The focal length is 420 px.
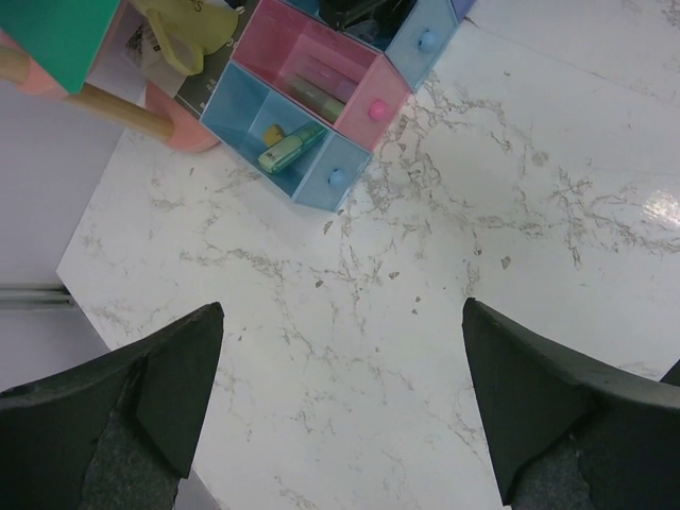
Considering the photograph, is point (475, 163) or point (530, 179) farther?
point (475, 163)

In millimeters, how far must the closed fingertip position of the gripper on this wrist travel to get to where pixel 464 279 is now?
252

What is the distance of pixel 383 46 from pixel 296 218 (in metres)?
0.20

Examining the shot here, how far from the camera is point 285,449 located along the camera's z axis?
1.477 ft

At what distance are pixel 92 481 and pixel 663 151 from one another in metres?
0.39

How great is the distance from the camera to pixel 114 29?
346mm

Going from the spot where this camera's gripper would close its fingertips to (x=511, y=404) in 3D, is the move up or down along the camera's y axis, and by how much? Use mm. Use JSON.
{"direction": "down", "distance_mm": 19}

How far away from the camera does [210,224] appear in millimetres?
528

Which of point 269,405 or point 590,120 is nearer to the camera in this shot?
point 590,120

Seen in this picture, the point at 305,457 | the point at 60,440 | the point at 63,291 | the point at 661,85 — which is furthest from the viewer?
the point at 63,291

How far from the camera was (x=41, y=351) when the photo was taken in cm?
59.5

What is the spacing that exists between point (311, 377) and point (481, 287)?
0.657ft

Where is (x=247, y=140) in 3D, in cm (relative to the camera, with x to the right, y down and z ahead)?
(-11.8, -13.8, 49.4)

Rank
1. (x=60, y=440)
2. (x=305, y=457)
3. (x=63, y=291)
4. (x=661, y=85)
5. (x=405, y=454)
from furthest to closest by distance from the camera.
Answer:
(x=63, y=291) > (x=305, y=457) > (x=405, y=454) > (x=661, y=85) > (x=60, y=440)

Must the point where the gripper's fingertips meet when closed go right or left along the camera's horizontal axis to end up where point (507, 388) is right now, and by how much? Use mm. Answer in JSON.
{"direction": "right", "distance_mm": 43}

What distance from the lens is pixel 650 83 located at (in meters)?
0.32

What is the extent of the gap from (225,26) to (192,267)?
29.1cm

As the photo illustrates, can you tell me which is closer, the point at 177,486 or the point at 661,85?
the point at 177,486

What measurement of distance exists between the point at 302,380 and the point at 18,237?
494 mm

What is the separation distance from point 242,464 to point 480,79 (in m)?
0.48

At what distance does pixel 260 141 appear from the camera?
49.7 centimetres

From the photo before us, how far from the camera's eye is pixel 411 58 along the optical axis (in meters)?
0.38

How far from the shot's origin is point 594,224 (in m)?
0.33

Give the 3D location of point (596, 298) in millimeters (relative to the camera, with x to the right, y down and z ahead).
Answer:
(199, 33, 328)

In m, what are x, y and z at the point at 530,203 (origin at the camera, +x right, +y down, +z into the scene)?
(0.158, -0.046, 0.356)

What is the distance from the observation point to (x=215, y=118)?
46.0 cm

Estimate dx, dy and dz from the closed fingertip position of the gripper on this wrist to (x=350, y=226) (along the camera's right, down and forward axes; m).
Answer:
(0.006, -0.049, 0.286)
